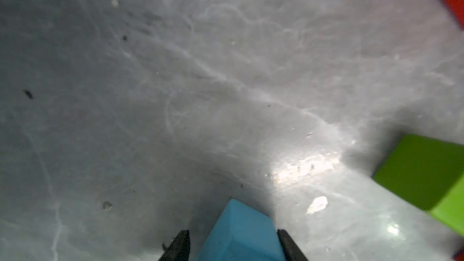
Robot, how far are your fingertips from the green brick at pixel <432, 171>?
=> 0.094 m
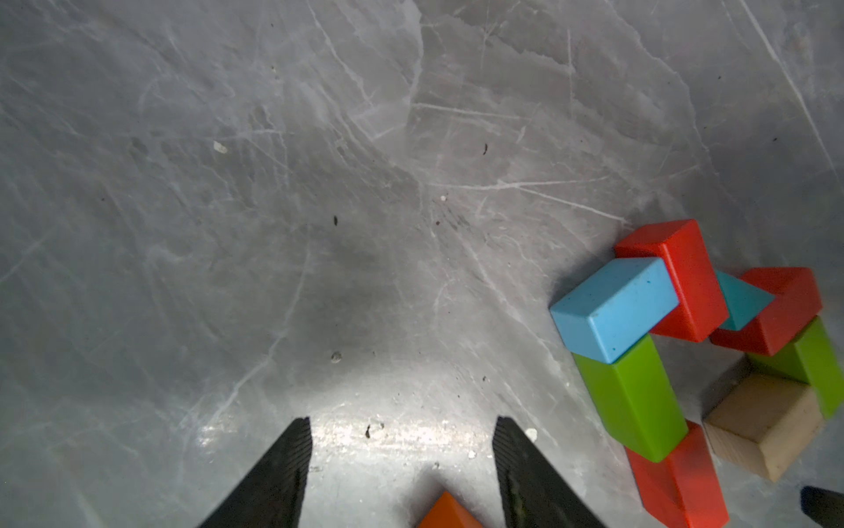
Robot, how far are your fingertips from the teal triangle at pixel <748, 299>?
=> 0.218 m
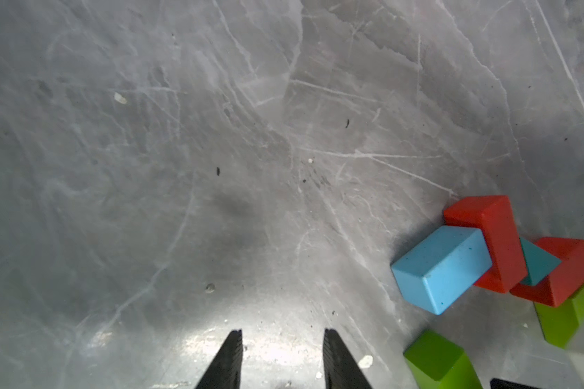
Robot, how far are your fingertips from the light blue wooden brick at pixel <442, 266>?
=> 0.109 m
